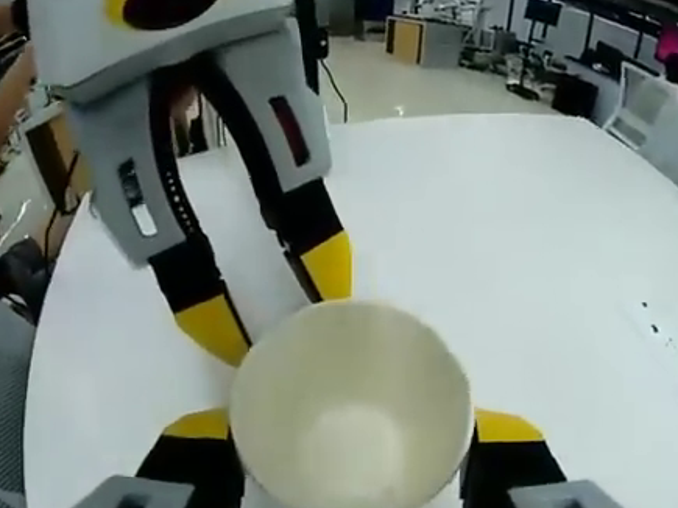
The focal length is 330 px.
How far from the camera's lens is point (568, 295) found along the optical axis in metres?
0.260

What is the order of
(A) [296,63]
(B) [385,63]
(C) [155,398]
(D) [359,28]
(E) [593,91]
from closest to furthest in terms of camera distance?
(A) [296,63] → (C) [155,398] → (E) [593,91] → (B) [385,63] → (D) [359,28]

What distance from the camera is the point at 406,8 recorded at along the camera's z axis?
14.883 ft

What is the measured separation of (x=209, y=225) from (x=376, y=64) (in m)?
4.165

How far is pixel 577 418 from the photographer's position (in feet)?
0.573

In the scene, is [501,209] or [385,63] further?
[385,63]

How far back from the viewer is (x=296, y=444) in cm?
8.3

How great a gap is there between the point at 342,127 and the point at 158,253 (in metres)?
0.461

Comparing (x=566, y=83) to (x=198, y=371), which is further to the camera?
(x=566, y=83)

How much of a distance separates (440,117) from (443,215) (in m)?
0.316

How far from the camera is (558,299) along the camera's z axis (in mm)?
256

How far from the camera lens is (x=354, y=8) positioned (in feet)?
15.254

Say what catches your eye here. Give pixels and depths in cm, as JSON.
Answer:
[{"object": "table", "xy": [552, 259], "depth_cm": 29.5}, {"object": "cup", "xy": [349, 407], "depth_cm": 9.2}]

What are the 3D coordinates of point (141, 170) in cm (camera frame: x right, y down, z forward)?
(-6.6, -2.7, 9.2)

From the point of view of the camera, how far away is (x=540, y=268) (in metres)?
0.285

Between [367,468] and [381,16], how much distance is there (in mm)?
6480

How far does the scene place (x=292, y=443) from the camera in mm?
83

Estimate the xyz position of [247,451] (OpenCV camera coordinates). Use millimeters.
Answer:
(-25, 53, 75)
